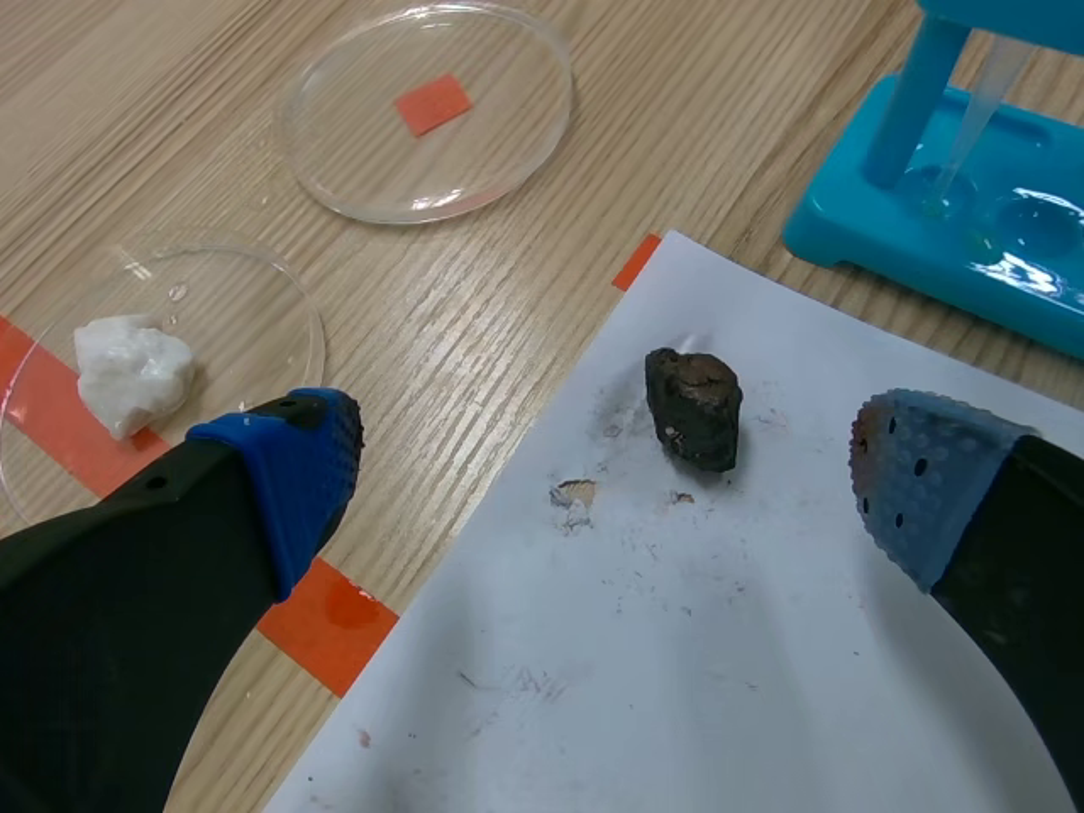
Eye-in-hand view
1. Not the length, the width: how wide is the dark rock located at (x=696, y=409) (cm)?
1.9 centimeters
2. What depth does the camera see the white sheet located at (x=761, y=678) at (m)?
0.129 meters
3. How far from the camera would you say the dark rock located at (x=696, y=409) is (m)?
0.134 meters
